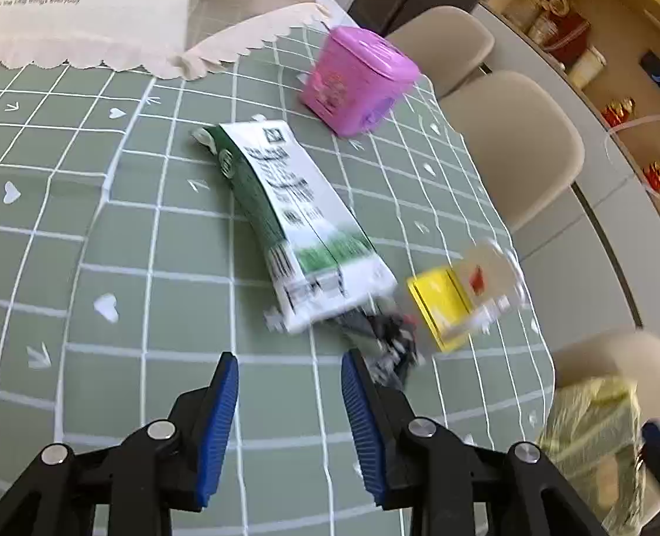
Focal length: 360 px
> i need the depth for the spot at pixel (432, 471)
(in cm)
6.2 cm.
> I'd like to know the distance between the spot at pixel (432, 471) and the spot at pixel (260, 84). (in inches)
14.1 in.
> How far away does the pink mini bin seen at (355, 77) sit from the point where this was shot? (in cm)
28.3 cm.
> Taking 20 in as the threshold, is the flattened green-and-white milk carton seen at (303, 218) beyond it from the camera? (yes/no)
No.
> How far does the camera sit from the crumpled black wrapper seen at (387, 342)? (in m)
0.210 m.
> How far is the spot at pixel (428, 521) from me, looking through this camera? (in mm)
49 mm.
